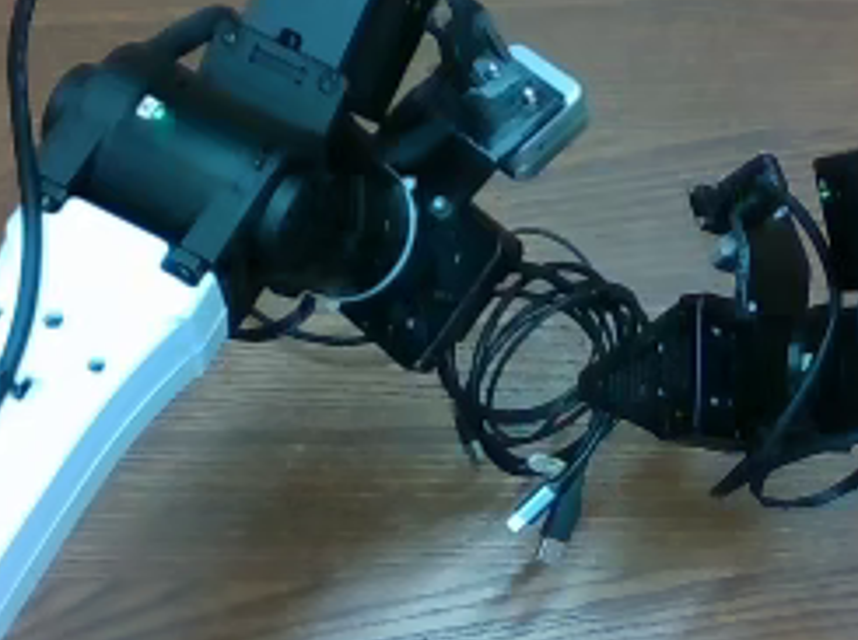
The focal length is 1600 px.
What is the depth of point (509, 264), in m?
0.622
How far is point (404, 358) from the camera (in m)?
0.628
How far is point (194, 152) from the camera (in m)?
0.472
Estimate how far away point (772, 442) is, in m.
0.745
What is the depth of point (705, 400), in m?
0.713
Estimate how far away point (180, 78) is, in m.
0.486
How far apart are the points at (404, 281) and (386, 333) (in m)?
0.025
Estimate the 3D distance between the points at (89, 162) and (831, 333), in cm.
36.4
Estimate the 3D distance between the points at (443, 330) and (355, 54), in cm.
12.7
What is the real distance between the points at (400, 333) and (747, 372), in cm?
17.9
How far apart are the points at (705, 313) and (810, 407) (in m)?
0.062
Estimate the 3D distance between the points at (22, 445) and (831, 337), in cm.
39.4
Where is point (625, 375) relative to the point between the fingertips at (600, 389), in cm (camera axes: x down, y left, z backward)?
-0.7, -1.0, 1.9
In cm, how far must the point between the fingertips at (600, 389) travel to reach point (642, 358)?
3.9
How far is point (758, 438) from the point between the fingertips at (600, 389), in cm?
10.3
